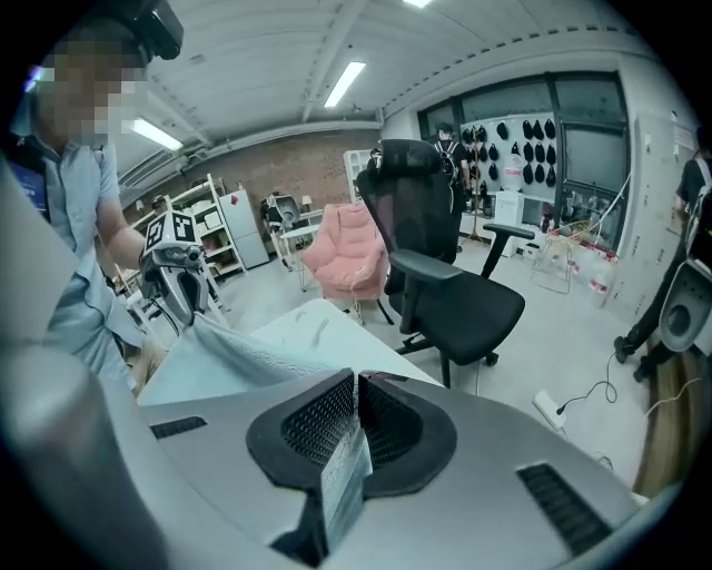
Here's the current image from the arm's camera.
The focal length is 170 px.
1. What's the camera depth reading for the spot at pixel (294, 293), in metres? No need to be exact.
about 2.0 m
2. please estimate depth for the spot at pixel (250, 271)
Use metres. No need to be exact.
about 3.0 m
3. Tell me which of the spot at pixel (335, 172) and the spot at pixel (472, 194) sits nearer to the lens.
the spot at pixel (472, 194)
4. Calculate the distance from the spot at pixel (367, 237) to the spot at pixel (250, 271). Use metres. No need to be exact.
about 2.7 m
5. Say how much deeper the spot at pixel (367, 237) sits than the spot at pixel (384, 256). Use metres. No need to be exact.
about 0.4 m
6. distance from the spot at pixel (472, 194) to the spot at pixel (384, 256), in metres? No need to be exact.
about 2.7 m
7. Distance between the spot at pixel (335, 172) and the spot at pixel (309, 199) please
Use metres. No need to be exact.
about 0.9 m
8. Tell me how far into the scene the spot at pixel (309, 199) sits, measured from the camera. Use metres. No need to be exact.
about 3.4 m
